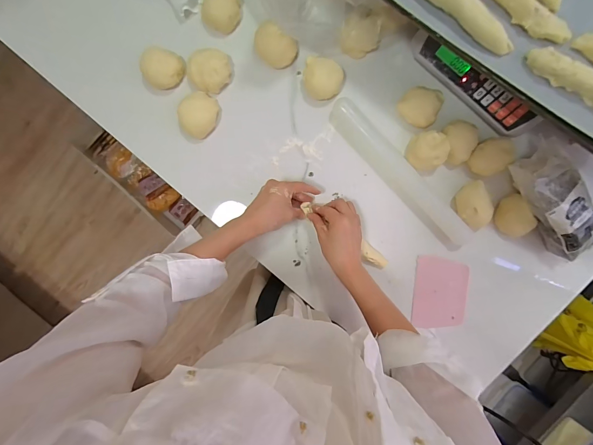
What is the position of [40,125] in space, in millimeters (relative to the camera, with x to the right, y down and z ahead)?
(-1211, -462, 1442)

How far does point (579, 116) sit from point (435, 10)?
0.247 meters

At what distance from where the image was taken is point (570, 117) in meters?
0.423

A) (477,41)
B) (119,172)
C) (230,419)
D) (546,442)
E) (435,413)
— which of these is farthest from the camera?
(119,172)

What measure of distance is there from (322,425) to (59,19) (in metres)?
0.734

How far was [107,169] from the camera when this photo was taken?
130.0 centimetres

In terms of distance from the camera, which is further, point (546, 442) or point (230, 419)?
point (546, 442)

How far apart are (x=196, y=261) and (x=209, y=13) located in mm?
407

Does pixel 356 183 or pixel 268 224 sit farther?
pixel 356 183

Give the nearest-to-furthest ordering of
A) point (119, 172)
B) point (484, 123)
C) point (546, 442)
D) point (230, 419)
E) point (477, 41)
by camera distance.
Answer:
1. point (230, 419)
2. point (477, 41)
3. point (484, 123)
4. point (546, 442)
5. point (119, 172)

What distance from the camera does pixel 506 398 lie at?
3.916 feet

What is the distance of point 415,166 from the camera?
0.508 m

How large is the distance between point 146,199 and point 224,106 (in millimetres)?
931

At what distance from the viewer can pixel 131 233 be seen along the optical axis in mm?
1383

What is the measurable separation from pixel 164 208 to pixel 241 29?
977 millimetres

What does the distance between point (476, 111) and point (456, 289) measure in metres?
0.304

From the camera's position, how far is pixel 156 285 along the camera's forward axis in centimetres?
35.8

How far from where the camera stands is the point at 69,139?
1.412 meters

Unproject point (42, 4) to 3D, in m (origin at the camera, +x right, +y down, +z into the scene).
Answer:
(-0.449, -0.387, 0.539)

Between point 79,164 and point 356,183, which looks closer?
point 356,183

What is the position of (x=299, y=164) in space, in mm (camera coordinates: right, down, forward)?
(5, -101, 537)

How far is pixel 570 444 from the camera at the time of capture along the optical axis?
2.839 feet

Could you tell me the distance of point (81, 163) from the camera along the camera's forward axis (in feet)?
4.634
